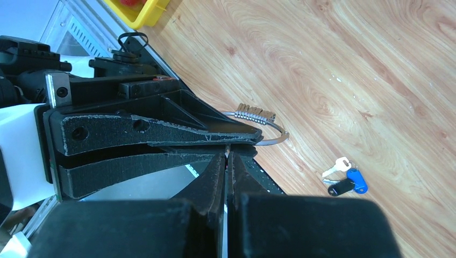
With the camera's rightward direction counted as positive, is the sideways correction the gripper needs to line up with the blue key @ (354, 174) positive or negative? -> positive
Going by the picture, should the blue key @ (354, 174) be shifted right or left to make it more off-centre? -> right
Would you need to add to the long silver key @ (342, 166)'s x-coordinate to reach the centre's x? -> no
